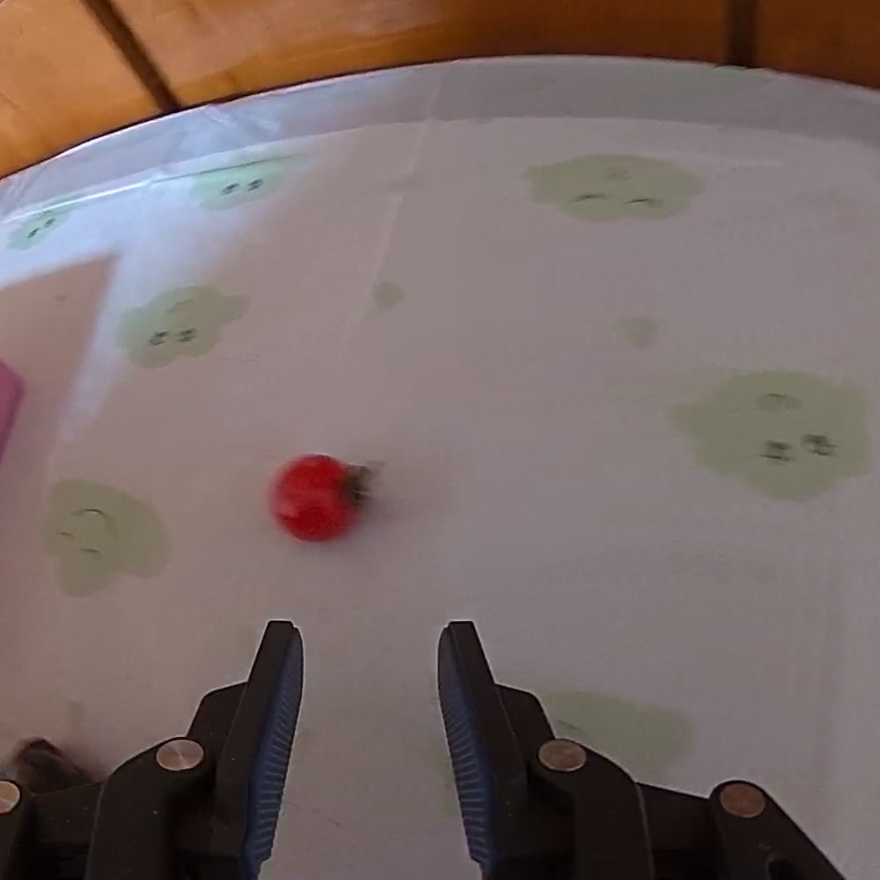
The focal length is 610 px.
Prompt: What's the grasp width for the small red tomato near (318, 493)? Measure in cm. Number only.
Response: 2.7

